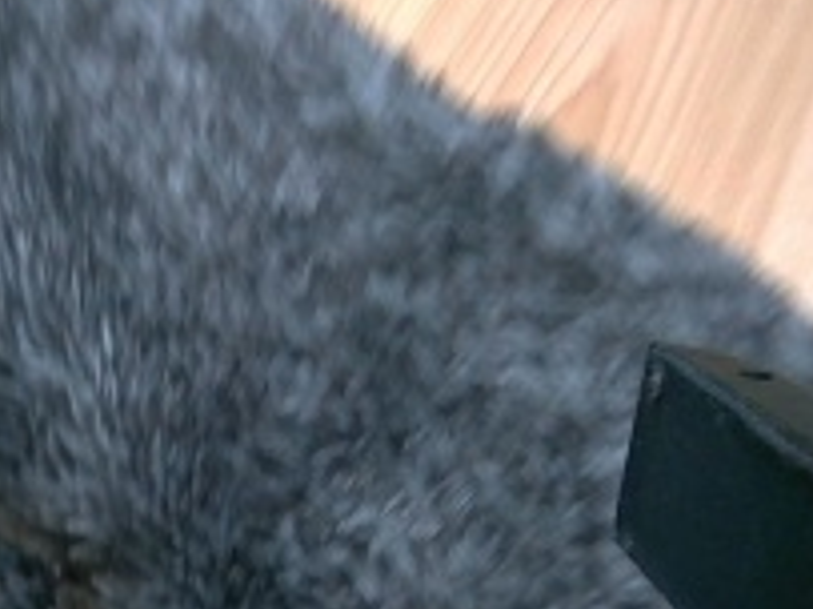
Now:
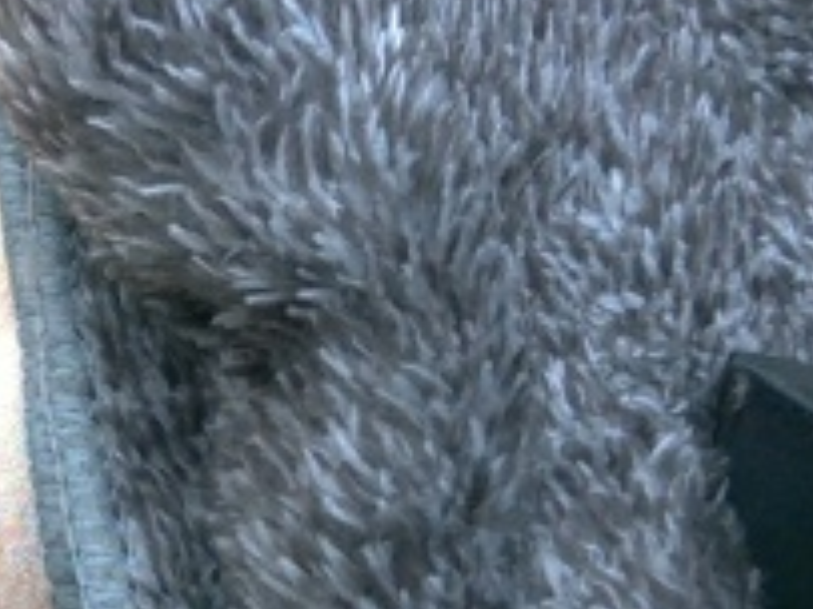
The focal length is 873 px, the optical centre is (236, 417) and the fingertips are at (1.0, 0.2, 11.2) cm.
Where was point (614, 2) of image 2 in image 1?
[286, 225]
